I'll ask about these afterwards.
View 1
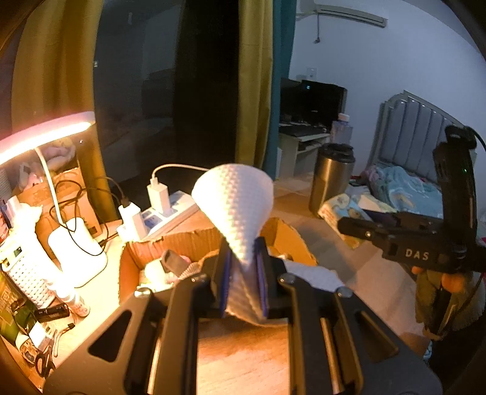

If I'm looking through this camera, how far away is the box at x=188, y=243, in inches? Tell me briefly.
Maybe 10.9 inches.
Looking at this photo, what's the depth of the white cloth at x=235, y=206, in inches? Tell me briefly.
4.6 inches from the camera.
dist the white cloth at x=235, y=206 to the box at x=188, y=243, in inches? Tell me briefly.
They're about 7.4 inches apart.
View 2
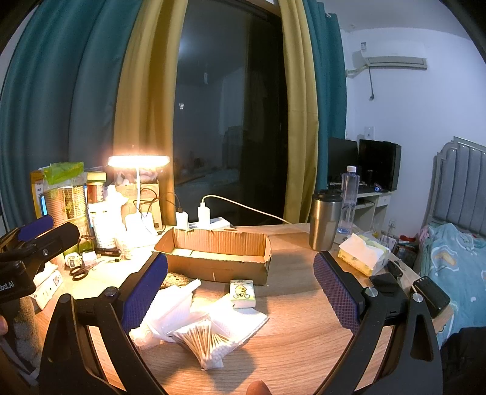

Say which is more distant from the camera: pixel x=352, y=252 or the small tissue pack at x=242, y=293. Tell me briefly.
Pixel x=352, y=252 is farther.
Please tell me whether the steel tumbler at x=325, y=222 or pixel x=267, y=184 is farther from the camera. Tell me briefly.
That would be pixel x=267, y=184.
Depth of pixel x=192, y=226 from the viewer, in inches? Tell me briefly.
Roughly 23.3 inches.
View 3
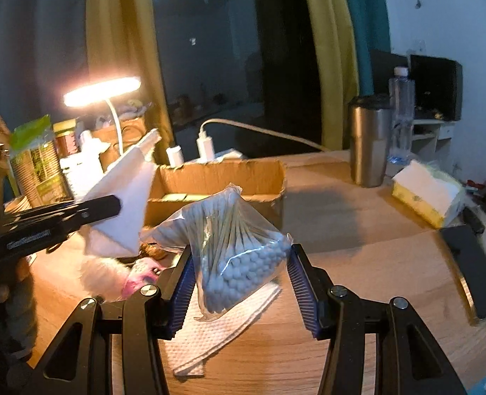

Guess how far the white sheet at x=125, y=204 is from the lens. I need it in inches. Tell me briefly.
It's 7.1 inches away.
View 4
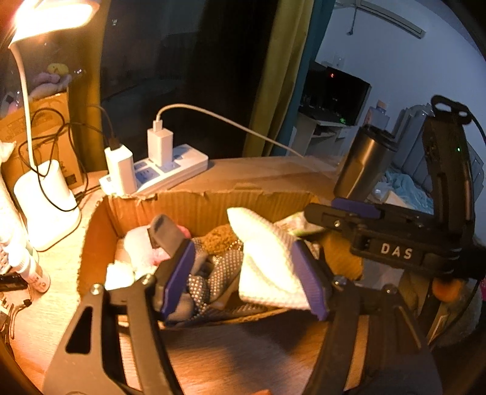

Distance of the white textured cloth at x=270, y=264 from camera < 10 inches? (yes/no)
yes
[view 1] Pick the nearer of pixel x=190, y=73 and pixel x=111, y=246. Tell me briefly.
Pixel x=111, y=246.
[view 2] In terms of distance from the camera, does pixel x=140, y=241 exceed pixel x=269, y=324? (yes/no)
yes
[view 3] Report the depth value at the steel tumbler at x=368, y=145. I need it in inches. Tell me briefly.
12.8 inches from the camera.
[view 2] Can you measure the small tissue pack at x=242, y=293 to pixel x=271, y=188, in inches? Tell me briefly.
I get 37.1 inches.
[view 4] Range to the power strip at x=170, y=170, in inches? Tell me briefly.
11.0 inches from the camera.
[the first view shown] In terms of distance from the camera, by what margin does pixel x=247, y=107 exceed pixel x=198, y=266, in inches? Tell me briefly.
Roughly 21.5 inches.
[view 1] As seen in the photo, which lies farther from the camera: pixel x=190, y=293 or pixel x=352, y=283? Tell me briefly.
Pixel x=352, y=283 is the more distant one.
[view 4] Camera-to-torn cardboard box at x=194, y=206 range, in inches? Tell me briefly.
About 7.7 inches.
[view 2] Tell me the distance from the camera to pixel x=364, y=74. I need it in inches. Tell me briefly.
Depth: 57.4 inches.
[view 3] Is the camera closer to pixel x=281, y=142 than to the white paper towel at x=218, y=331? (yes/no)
no
